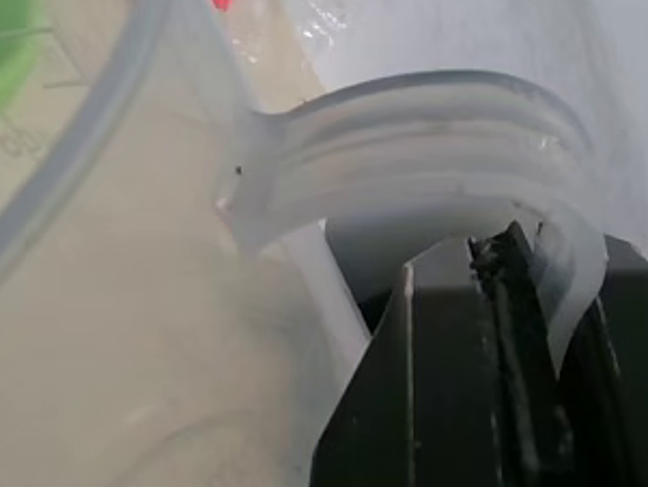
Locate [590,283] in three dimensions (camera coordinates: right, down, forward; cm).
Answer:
(2.2, 0.3, 6.6)

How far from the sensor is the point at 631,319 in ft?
0.21

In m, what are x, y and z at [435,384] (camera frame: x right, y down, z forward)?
(0.008, 0.010, 0.061)

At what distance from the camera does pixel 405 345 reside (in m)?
0.06

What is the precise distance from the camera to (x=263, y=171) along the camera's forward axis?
7.9 cm

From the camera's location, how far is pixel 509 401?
2.40 inches

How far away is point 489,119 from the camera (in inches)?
2.88

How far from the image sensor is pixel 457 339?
64mm

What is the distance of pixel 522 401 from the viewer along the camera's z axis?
61 millimetres

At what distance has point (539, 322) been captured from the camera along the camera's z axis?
68mm

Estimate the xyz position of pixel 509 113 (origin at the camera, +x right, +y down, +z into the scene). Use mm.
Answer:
(16, -11, 73)

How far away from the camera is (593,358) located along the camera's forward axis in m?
0.06
